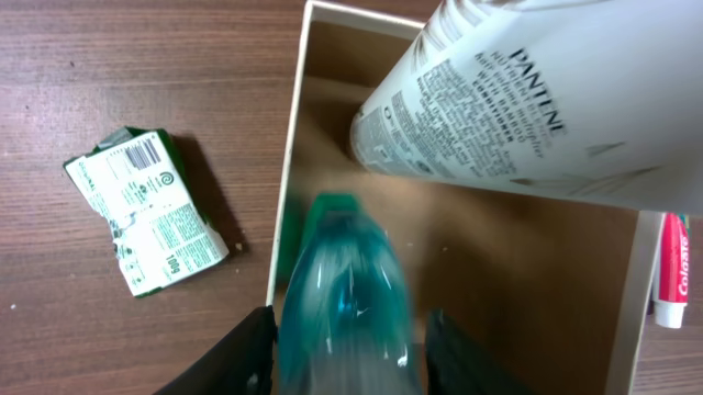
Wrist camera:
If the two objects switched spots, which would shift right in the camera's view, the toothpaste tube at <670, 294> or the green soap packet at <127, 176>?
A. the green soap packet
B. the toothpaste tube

A.

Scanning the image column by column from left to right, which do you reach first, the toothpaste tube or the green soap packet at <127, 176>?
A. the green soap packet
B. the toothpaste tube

A.

